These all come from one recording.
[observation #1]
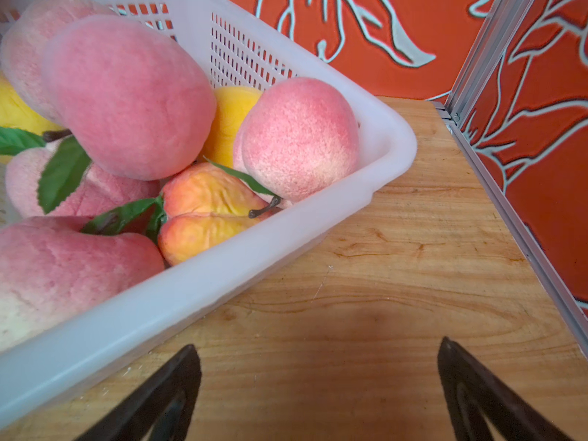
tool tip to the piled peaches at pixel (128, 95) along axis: 5.3 cm.
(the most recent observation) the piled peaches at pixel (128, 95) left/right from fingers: 8.4 cm to the left.
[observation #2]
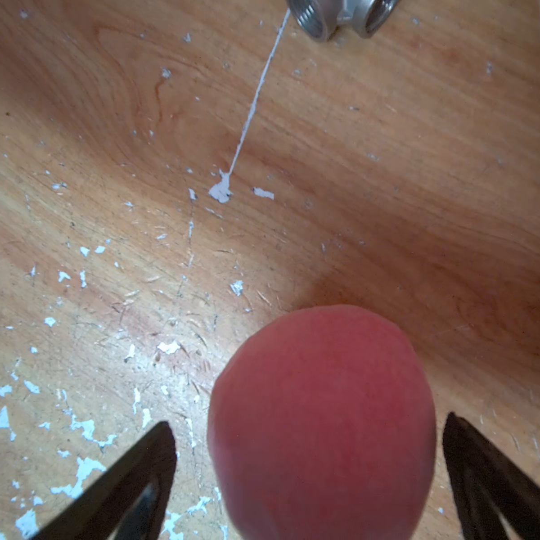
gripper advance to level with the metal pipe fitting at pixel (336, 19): 9.4 cm.
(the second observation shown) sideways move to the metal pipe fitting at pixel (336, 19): 0.9 cm to the right.
